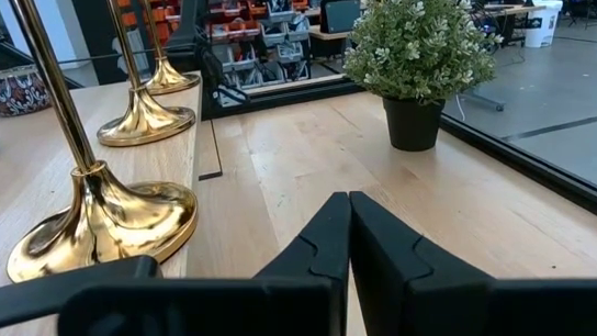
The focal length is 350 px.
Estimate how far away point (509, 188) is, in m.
0.40
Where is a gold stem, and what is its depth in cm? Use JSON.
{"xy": [82, 153], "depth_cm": 12.7}
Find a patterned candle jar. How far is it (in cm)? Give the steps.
Pixel: (11, 91)
Edges: (6, 70), (16, 114)
Apparent span = sqrt((16 - 6)**2 + (114 - 70)**2) = 45 px
Real span ~ 4.2 cm
Distance = focal length * real span / apparent span = 350 * 4.2 / 45 = 32.7 cm
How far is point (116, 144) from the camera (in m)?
0.23
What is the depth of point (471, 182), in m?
0.42
